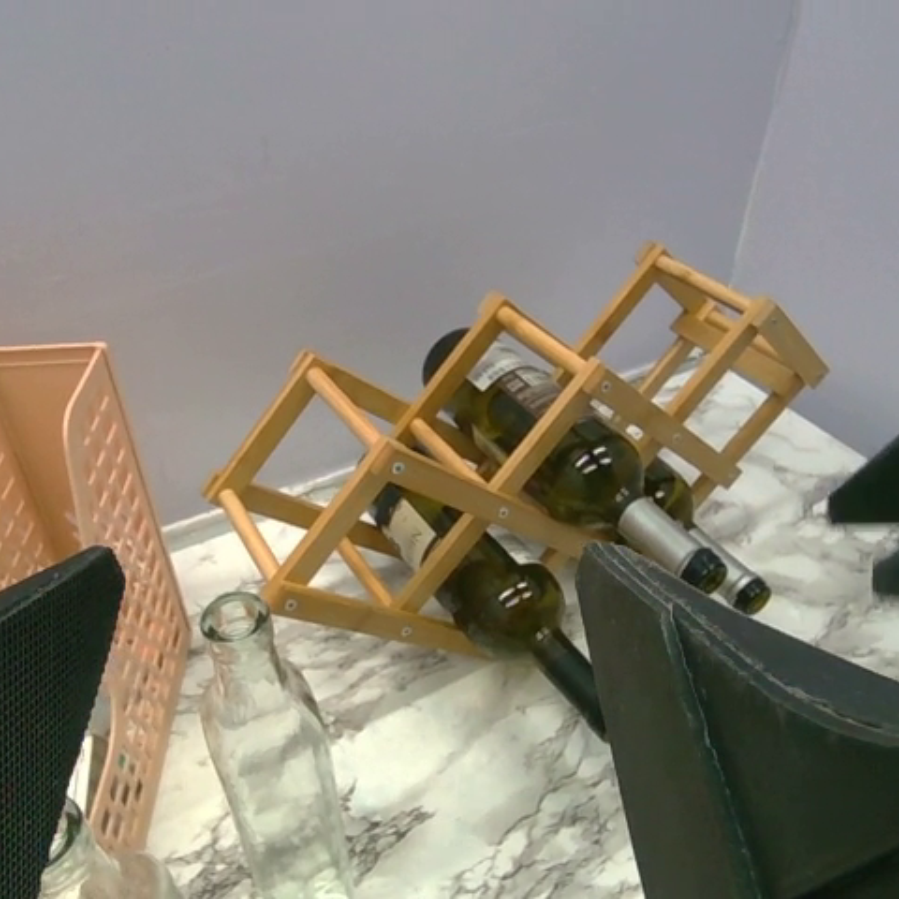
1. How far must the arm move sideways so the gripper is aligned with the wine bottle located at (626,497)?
16.7 cm right, approximately.
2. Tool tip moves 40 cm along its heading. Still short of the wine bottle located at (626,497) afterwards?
nope
